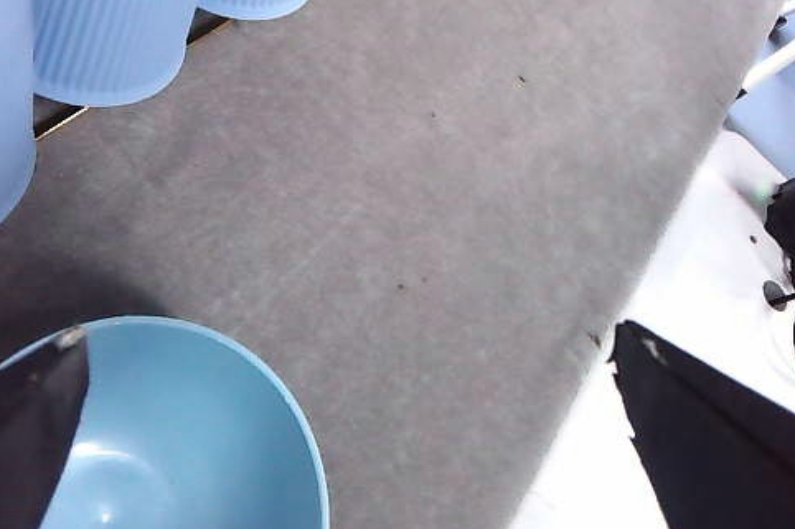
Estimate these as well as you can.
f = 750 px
<question>If I want the jaws centered on the bowl at column 195, row 463 vertically in the wrist view, how far up or down do I go?</question>
<answer>down: 4.6 in</answer>
<question>How far forward until the jaws are level with the bowl at column 195, row 463?</question>
<answer>4.1 in</answer>
<question>Am I to the right of the bowl at column 195, row 463, meaning I should slide left? (yes/no)</question>
<answer>yes</answer>
